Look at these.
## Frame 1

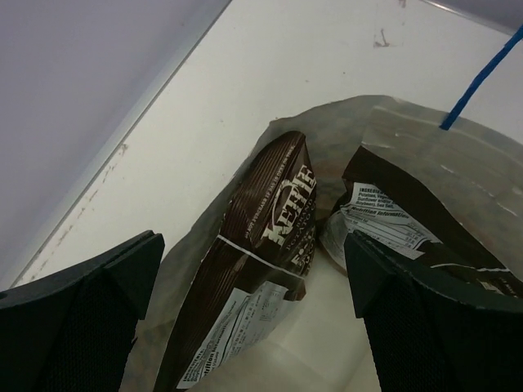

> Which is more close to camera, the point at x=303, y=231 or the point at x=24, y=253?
Closer: the point at x=303, y=231
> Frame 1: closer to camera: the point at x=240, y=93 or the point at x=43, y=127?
The point at x=43, y=127 is in front.
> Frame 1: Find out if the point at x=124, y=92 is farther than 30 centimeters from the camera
yes
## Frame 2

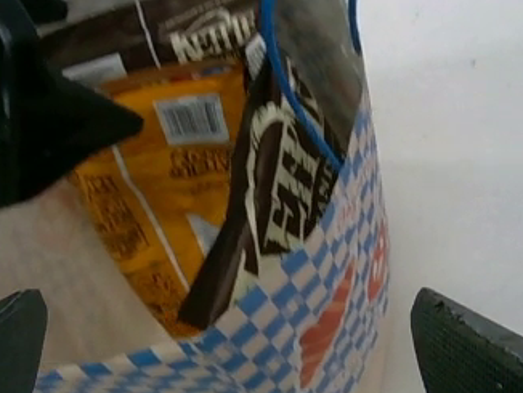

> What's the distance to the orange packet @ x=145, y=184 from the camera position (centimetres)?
41.7 centimeters.
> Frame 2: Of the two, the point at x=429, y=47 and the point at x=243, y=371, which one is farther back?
I'd go with the point at x=429, y=47.
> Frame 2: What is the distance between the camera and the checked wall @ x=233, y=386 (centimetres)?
The checked wall @ x=233, y=386 sits about 27.5 centimeters away.
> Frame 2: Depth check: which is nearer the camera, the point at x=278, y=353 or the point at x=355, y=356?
It looks like the point at x=278, y=353 is nearer.
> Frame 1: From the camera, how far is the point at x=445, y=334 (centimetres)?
Its depth is about 7.0 centimeters.
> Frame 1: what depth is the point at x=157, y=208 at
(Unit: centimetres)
About 46.5 centimeters from the camera.
